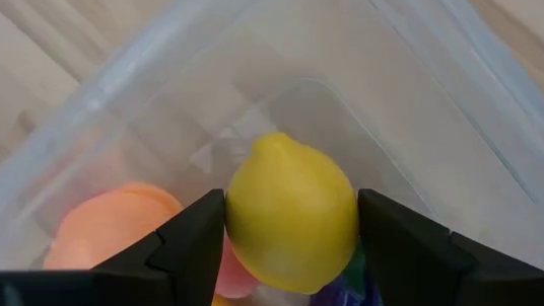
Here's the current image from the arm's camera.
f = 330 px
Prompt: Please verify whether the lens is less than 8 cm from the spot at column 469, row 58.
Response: nope

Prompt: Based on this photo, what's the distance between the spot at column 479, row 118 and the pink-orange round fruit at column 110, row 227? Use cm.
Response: about 14.5 cm

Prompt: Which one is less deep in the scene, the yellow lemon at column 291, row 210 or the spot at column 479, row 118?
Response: the yellow lemon at column 291, row 210

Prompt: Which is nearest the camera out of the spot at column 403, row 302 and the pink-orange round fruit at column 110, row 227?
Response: the spot at column 403, row 302

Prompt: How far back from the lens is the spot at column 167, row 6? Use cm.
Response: about 14.5 cm

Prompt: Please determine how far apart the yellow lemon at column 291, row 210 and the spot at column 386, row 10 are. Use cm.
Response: about 9.5 cm

